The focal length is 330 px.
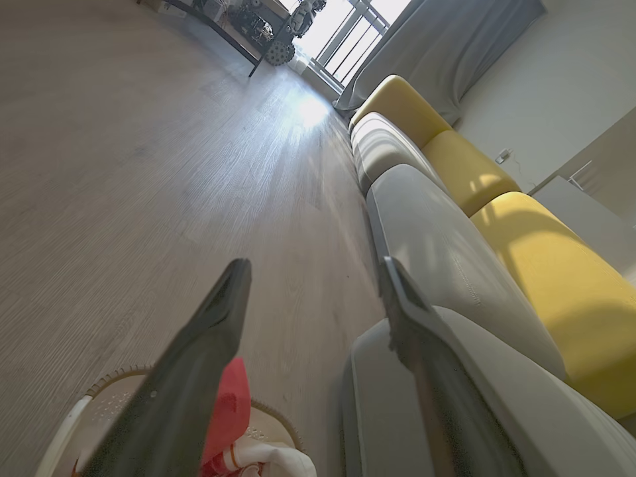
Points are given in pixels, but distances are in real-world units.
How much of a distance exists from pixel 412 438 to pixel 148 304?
508 millimetres

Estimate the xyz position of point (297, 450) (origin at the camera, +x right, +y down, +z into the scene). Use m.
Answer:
(-0.028, 0.279, 0.434)

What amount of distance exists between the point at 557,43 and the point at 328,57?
221.7 cm

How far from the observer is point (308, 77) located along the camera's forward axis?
351.1 centimetres

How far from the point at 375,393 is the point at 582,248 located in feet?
4.12

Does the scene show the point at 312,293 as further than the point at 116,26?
No

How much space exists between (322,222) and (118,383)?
1054 millimetres

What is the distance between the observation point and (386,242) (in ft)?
4.44

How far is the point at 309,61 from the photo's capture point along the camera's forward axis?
3.57 metres

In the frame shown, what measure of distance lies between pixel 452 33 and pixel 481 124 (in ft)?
3.51

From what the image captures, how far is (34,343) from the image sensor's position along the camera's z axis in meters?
0.46

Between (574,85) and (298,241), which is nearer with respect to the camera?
(298,241)

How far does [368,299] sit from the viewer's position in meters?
1.18

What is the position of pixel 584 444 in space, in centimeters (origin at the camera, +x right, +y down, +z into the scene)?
(47.6, 36.9, 56.3)

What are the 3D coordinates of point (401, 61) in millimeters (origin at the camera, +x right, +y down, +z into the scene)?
(860, -1831, 3292)

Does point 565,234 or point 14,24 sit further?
point 565,234

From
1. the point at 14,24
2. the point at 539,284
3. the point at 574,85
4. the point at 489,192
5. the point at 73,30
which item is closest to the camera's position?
the point at 14,24

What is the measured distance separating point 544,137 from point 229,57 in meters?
2.26

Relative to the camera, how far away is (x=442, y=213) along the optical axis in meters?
1.31

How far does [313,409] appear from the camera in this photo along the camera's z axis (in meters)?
0.70

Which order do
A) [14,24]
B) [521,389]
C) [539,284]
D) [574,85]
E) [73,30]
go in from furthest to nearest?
[574,85] > [539,284] > [73,30] > [14,24] > [521,389]

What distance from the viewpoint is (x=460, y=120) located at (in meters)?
3.36

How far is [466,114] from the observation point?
3.33 m
